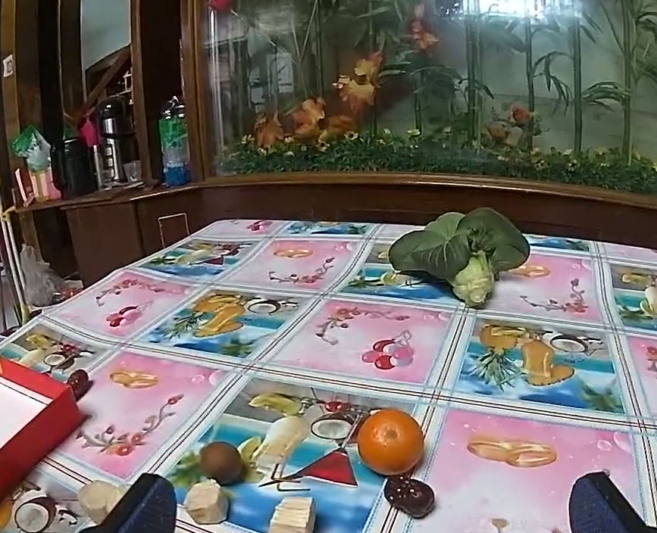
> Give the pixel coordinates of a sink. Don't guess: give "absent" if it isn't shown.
absent
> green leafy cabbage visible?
Yes.
